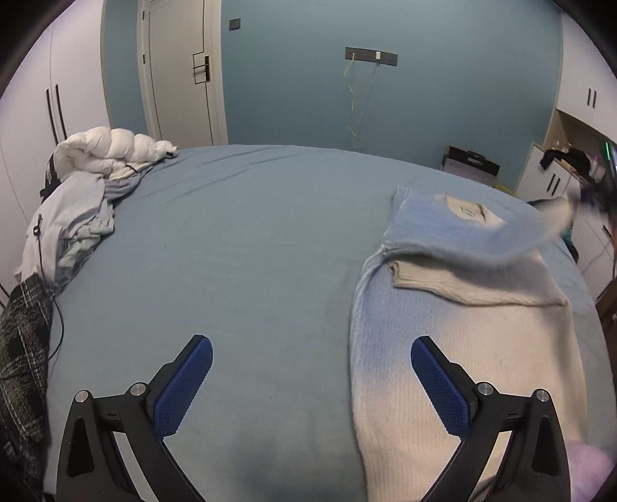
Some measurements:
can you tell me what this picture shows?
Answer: a two-fingered gripper is over a big blue-grey surface like a bed, with a blue and cream garment laid out on it, other fabric piled at the left, and a door and white cabinets around the room.
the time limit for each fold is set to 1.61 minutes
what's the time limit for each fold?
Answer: 1.61 minutes
How much extra depth does the spot at pixel (464, 250) have over the spot at pixel (172, 313)? [meters]
Answer: 0.103 metres
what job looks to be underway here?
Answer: it looks like a piece of clothing is being folded on the bed.
Which has the lower depth value, the blue bed at (231, 251) or the spot at pixel (434, 213)?
Answer: the blue bed at (231, 251)
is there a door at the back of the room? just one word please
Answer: yes
Could you tell me how far apart the spot at pixel (415, 195) and the blue bed at (231, 251) really are? [meters]
Answer: 0.456 metres
